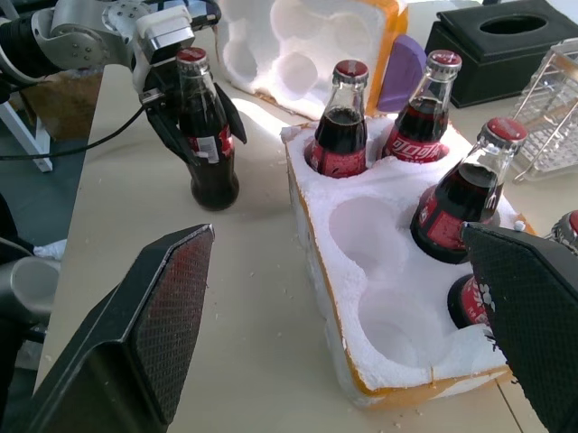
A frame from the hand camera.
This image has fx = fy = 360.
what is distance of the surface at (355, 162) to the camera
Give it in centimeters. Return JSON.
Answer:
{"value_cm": 32.8}
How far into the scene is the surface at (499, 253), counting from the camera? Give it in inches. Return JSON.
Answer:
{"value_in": 3.3}
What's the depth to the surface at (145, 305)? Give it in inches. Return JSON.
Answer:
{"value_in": 2.4}
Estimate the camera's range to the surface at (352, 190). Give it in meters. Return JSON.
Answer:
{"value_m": 0.321}
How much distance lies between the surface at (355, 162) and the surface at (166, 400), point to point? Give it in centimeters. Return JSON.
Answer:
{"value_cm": 28.8}
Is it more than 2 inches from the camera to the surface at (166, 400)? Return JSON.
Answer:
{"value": true}
